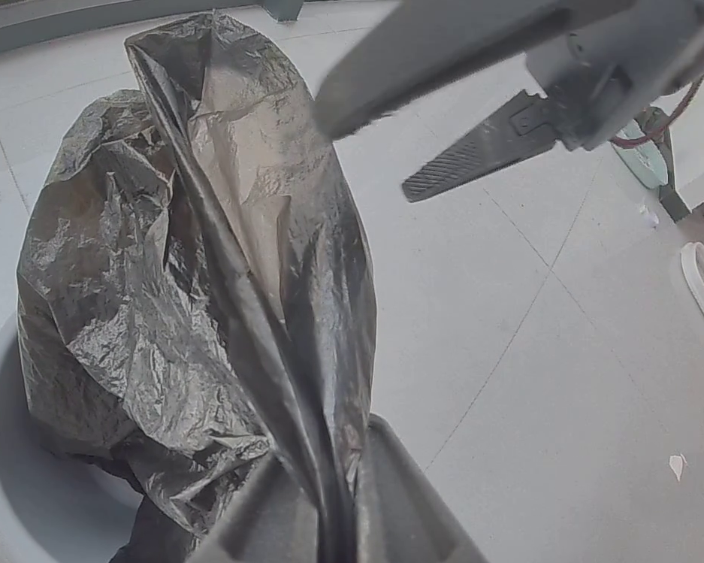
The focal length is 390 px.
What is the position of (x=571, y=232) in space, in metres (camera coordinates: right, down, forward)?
(0.596, -0.116, 0.982)

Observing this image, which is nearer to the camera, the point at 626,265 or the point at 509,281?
the point at 509,281

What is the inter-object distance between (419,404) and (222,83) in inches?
21.96

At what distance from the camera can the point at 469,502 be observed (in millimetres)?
560

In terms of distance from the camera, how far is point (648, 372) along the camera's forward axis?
36.40 inches

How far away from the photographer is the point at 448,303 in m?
0.69

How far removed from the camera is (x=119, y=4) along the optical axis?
52.4 centimetres

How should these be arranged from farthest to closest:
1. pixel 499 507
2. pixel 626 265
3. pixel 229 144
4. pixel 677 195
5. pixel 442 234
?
pixel 677 195
pixel 626 265
pixel 442 234
pixel 499 507
pixel 229 144

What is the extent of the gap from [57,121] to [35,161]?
0.08 meters

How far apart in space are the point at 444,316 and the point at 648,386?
711mm

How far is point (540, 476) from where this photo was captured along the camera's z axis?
638 mm

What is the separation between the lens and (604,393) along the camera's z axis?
0.80 m

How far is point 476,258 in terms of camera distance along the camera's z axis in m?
0.76

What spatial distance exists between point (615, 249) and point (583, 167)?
0.32 metres

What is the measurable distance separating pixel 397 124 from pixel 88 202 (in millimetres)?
794

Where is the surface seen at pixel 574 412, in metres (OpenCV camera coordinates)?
(0.448, 0.275, 0.732)

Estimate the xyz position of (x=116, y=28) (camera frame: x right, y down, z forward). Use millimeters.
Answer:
(-442, -461, 557)

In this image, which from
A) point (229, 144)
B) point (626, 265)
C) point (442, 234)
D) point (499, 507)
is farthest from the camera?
point (626, 265)

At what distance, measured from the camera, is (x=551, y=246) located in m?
0.91

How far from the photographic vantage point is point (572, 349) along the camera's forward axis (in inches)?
31.33

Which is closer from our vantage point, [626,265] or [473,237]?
[473,237]

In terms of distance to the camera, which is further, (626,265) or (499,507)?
(626,265)

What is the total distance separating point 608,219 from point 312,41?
1053 mm
